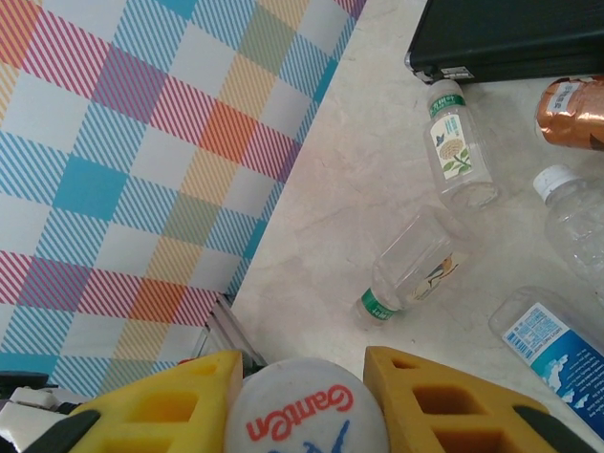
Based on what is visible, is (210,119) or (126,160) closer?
(126,160)

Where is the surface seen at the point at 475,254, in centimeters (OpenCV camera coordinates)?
(17.9, 2.9, 38.7)

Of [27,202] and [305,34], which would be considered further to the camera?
[305,34]

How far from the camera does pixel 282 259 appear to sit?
64.5 cm

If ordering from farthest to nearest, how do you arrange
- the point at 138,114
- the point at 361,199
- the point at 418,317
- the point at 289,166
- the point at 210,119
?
1. the point at 289,166
2. the point at 210,119
3. the point at 138,114
4. the point at 361,199
5. the point at 418,317

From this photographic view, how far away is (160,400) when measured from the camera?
0.070 m

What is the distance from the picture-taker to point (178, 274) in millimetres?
717

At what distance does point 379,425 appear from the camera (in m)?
0.069

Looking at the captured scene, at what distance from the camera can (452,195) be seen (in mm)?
366

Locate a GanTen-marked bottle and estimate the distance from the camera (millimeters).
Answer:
[308,433], 68 millimeters

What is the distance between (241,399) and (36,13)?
0.618 m

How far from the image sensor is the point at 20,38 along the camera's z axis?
1.597 ft

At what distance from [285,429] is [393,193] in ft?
1.481

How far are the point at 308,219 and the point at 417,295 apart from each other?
0.884 ft

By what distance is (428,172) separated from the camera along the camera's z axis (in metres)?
0.461

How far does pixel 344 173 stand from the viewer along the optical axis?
580 millimetres

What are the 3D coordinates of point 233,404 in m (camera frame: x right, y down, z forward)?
(-0.013, 0.034, 0.072)

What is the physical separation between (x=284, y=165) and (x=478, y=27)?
0.440 m
